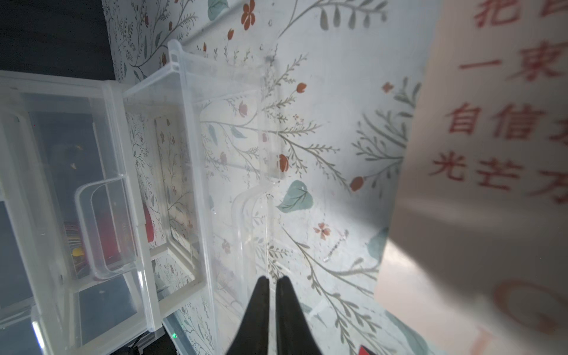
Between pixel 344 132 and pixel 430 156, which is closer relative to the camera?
pixel 430 156

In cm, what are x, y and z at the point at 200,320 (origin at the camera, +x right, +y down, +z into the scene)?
(-12.3, 22.1, 32.4)

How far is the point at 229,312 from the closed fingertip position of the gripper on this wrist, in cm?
18.8

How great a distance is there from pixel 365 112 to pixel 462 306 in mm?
88

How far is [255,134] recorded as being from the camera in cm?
15.6

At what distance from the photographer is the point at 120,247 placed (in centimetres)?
18.6

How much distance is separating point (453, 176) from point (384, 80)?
47 millimetres

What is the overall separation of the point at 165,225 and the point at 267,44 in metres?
0.348

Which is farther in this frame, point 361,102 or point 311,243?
point 311,243

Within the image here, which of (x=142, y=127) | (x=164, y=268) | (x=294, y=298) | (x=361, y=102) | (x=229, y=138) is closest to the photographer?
(x=294, y=298)

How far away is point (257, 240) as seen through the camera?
177 millimetres

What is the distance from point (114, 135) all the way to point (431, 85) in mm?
224

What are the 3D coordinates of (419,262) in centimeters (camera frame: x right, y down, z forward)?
(6.6, 3.8, 9.1)

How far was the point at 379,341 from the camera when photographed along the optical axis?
111 mm

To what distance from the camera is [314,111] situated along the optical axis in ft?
0.384

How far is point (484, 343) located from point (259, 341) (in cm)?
9.2

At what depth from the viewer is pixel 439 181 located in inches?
3.20

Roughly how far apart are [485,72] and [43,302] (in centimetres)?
28.5

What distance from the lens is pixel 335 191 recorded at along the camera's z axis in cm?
11.6

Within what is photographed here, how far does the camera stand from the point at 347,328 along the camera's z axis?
12.5cm

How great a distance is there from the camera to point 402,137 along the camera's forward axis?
89mm

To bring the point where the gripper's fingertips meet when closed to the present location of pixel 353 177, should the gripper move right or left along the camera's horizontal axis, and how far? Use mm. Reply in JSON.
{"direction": "right", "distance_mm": 41}

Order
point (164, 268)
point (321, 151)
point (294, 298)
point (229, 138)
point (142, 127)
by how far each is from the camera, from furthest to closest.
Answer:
point (164, 268), point (142, 127), point (229, 138), point (321, 151), point (294, 298)

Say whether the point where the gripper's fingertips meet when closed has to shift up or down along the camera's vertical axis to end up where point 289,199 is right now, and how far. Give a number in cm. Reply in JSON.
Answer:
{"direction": "up", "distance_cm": 3.4}

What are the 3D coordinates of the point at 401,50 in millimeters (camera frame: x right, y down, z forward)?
(53, -49, 84)

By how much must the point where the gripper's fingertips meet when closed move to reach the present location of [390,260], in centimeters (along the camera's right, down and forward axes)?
(5.7, -1.1, 0.4)

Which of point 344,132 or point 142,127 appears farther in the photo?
point 142,127
